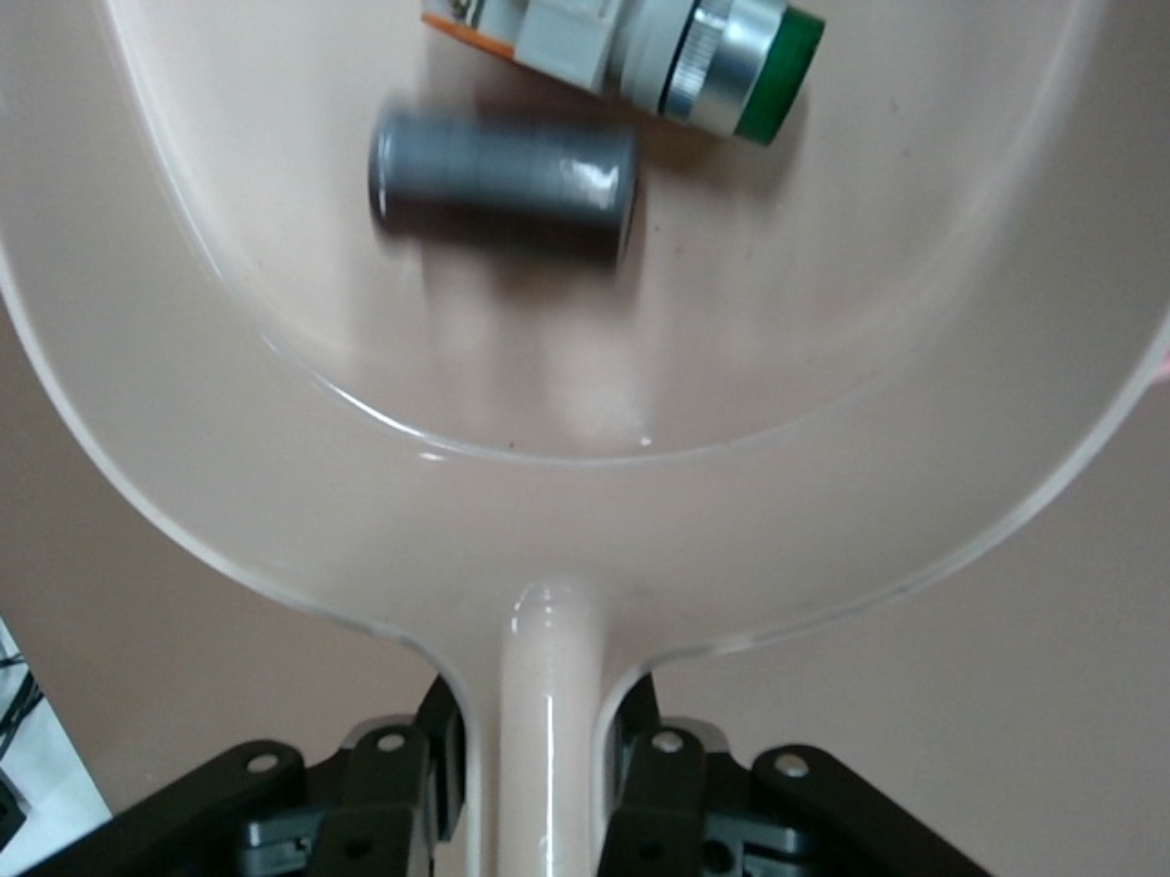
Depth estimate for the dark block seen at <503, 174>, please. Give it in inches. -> Around 6.4in.
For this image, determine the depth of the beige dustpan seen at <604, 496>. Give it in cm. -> Around 17.8cm.
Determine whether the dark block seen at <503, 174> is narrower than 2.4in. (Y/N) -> Y.
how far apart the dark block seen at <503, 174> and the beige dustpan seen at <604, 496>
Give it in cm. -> Around 8.0cm.
